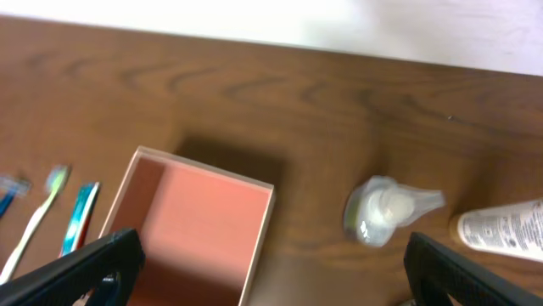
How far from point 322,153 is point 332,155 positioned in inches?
0.59

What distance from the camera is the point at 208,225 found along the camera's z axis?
1.379ft

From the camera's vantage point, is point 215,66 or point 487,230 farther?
point 215,66

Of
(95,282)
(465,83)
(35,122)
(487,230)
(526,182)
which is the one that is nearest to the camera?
(95,282)

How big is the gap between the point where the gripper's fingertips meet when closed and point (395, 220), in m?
0.21

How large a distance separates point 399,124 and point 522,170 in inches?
7.37

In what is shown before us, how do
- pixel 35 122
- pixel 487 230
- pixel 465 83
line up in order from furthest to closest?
pixel 35 122 > pixel 465 83 > pixel 487 230

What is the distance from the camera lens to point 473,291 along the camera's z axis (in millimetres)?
63

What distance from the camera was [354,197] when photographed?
0.42 meters

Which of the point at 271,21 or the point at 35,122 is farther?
the point at 35,122

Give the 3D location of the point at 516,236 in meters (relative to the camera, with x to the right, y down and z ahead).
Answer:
(0.255, 0.088, 0.282)

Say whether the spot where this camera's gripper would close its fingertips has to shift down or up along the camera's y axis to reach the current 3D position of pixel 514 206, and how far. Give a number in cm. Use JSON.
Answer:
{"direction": "down", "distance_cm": 2.5}

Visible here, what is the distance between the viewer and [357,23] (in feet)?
1.29

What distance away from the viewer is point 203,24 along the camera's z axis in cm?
46.4

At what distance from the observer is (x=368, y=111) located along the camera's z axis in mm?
450

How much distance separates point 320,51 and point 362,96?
0.11 meters

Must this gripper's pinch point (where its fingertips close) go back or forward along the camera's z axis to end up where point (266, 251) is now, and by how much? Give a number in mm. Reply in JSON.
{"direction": "forward", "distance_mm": 310}

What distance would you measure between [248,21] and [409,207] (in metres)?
0.35

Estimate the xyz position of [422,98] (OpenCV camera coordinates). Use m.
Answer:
(0.252, -0.088, 0.450)

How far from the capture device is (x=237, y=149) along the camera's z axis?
44.9 centimetres

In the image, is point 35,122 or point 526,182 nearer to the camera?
point 526,182

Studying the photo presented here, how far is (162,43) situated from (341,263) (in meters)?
0.49

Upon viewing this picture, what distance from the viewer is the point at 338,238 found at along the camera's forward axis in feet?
1.32

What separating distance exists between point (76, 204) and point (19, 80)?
0.935ft

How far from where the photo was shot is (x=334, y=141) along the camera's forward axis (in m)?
0.44

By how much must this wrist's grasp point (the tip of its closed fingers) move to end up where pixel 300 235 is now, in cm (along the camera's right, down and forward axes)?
(4.7, 8.8, 31.3)

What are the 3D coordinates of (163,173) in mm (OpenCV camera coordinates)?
(-171, 36, 444)
